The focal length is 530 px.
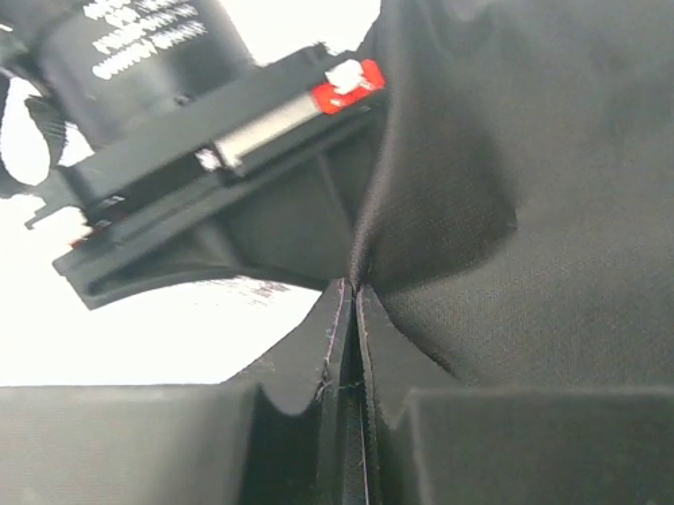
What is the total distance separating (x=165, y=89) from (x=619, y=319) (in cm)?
15.1

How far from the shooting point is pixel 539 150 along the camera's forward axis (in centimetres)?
17.4

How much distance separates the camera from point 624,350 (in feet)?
0.54

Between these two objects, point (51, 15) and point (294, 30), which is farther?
point (294, 30)

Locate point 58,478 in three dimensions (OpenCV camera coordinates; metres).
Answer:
(-0.017, 0.013, 0.032)

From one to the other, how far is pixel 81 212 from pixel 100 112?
30 mm

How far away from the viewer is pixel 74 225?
0.13 metres

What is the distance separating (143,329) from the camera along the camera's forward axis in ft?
0.79

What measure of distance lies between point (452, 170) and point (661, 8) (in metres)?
0.10

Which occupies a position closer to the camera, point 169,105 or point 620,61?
point 169,105

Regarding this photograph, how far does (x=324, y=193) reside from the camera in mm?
161

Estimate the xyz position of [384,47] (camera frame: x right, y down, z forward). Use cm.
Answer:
(1.5, -6.4, 16.1)

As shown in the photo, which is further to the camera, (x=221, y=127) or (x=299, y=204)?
(x=299, y=204)

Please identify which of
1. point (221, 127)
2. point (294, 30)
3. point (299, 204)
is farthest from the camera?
point (294, 30)

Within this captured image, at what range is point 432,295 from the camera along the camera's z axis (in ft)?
0.55

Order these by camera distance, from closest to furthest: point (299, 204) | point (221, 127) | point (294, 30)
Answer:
point (221, 127), point (299, 204), point (294, 30)

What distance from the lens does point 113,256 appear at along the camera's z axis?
0.452 ft

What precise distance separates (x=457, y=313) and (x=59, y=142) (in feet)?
0.44

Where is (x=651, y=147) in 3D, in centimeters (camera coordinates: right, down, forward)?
(10.6, -3.5, 17.1)

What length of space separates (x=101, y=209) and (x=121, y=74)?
0.04m

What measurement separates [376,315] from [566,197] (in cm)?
9.1

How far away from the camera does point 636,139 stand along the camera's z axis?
17.2 cm

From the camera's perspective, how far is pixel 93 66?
13.4 centimetres
